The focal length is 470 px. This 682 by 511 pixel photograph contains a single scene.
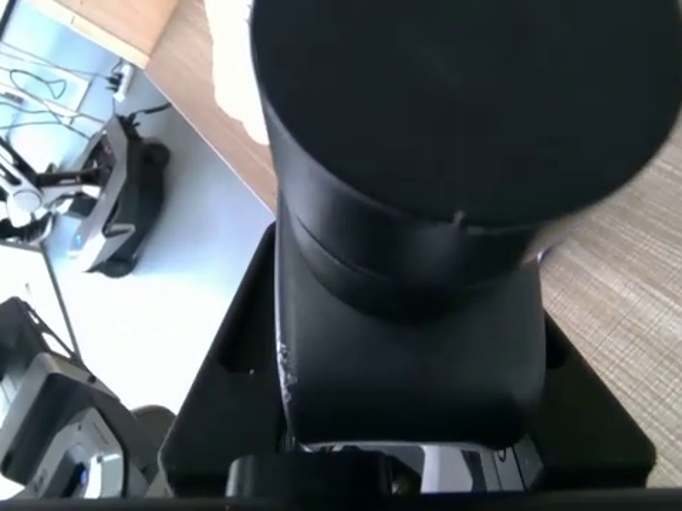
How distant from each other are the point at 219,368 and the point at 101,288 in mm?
2382

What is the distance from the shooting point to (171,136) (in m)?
1.955

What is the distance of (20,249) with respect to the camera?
104.53 inches

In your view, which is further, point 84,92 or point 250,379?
point 84,92

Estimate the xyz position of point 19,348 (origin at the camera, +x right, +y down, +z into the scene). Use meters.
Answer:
(-0.436, 0.126, 0.614)

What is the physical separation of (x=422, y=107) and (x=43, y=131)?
132.19 inches

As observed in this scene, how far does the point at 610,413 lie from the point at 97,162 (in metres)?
2.233

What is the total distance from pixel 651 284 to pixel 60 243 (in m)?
2.953

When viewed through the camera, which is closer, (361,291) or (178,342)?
(361,291)

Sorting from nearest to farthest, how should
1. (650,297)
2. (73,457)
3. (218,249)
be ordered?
(650,297), (73,457), (218,249)

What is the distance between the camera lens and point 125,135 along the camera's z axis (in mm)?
1836

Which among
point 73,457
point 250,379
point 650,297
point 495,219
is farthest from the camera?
point 73,457

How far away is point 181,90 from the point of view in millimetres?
645

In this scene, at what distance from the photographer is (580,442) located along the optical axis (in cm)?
7.4

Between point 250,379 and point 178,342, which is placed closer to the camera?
point 250,379

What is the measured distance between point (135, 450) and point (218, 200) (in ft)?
4.184

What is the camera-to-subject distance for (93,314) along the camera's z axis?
2.208 meters

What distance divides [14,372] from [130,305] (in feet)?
4.745

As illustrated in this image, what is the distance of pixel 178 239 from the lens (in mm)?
1787

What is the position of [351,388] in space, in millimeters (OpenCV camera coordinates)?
(2, 20, 69)

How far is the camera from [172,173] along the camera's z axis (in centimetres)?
189.8

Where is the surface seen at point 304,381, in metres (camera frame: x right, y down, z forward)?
(-0.005, 0.019, 0.069)

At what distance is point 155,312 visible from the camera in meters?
1.825
